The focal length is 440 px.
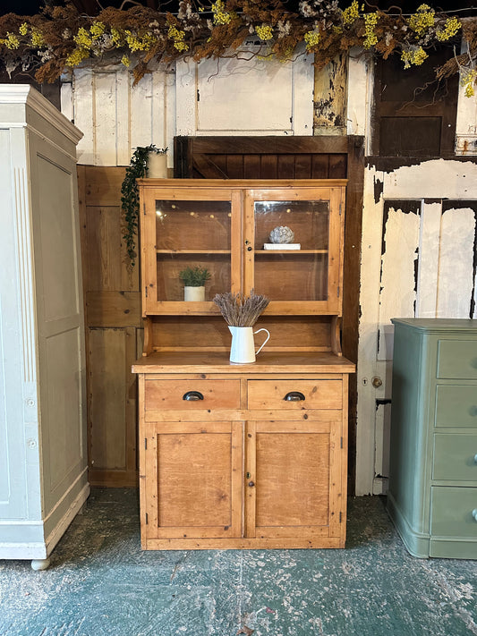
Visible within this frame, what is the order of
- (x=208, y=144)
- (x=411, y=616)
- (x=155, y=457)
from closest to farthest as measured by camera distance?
1. (x=411, y=616)
2. (x=155, y=457)
3. (x=208, y=144)

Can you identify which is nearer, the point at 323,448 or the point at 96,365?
the point at 323,448

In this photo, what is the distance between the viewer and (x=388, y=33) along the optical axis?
2252 millimetres

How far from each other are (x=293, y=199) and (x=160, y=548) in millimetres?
1854

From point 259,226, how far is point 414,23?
1286 mm

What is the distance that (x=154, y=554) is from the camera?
6.94 ft

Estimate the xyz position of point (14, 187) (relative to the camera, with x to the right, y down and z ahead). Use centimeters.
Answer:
(-96, -56, 188)

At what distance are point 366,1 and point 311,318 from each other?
1.66 meters

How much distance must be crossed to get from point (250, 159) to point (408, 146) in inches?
35.4

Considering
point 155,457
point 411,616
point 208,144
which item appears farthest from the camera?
point 208,144

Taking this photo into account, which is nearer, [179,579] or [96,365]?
[179,579]

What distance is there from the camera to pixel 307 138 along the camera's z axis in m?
2.49

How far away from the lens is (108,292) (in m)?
2.67

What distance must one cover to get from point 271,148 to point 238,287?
85 cm

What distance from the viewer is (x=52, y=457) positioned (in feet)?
6.95

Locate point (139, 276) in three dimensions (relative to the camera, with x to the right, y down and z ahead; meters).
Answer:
(-0.60, -0.25, 2.67)

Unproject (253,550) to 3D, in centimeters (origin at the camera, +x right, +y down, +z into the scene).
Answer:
(7, 113, 214)

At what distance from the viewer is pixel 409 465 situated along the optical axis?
2209mm

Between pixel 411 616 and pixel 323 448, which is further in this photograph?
pixel 323 448

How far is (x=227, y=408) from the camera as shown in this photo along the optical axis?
6.91 ft

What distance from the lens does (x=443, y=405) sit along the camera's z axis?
2.07 m

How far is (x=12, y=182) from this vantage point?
188cm

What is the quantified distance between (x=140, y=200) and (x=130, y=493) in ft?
5.66
